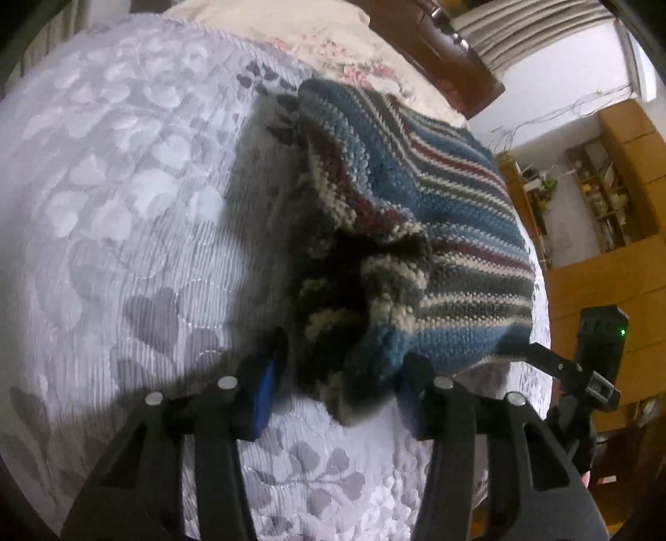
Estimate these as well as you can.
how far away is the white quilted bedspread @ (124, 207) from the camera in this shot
Its depth is about 0.067 metres.
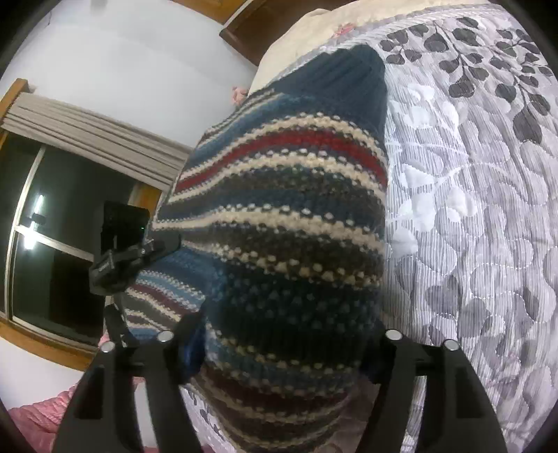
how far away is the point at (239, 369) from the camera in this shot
Its depth is about 0.071 metres.
